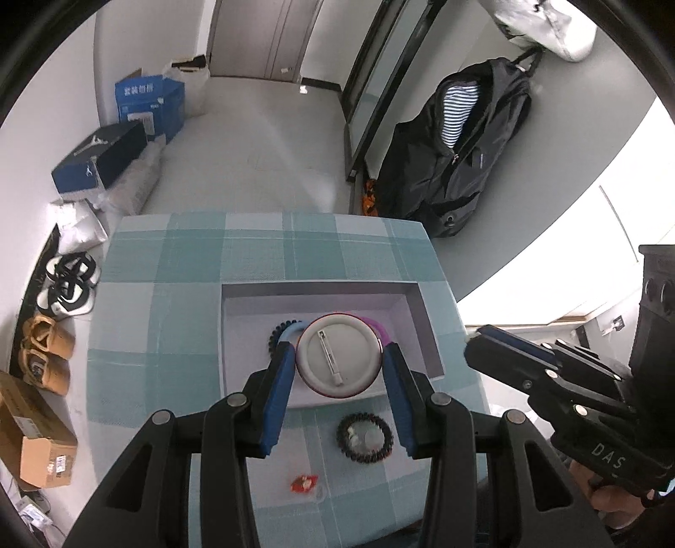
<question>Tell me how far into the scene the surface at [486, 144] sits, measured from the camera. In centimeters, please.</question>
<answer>34.9</answer>
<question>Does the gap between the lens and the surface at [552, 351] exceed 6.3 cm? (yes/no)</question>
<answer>Yes</answer>
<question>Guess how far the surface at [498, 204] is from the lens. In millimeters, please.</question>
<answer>424</answer>
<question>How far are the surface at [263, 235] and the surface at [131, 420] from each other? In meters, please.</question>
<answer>0.245</answer>
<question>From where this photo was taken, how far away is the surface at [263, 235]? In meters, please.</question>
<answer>0.291</answer>
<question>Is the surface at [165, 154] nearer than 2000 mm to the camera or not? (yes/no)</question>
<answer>Yes</answer>
